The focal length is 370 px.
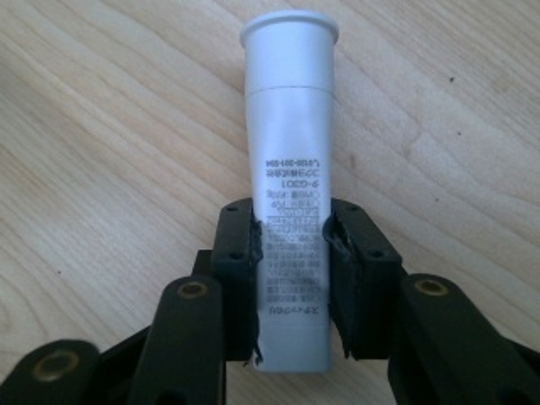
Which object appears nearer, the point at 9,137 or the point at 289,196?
the point at 289,196

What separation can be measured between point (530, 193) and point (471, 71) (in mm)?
42

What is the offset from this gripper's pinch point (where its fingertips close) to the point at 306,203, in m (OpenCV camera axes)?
(0.003, -0.006, -0.035)

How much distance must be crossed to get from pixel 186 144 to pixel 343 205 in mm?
51

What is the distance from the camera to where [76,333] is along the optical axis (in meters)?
0.108

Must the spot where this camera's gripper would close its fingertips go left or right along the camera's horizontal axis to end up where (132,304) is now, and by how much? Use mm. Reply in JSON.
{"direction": "left", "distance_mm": 46}

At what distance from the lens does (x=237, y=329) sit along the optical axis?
7.3 cm

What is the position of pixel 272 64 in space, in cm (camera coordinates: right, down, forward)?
(0.0, -2.8, 7.4)

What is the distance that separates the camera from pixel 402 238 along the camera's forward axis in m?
0.113

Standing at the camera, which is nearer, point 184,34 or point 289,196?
point 289,196

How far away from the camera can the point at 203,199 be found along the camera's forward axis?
11.1 centimetres

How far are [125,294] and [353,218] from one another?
72mm

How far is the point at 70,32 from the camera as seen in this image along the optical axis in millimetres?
112

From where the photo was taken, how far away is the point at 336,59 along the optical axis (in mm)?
115

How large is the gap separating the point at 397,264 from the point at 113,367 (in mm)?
53

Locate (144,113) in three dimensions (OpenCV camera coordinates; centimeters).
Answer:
(-3.9, -2.7, 11.2)

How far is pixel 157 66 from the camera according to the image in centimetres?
11.3

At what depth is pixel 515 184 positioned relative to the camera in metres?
0.115

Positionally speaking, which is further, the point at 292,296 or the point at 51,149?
the point at 51,149

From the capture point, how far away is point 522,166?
116 mm

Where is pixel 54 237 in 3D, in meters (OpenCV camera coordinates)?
(-0.066, 0.011, 0.109)

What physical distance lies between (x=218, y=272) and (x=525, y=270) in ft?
0.325

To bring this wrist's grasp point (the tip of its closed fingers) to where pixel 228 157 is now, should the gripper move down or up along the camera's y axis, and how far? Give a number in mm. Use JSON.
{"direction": "up", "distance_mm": 20}

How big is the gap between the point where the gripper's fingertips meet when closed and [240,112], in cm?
3.7

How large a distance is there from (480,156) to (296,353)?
0.084 m
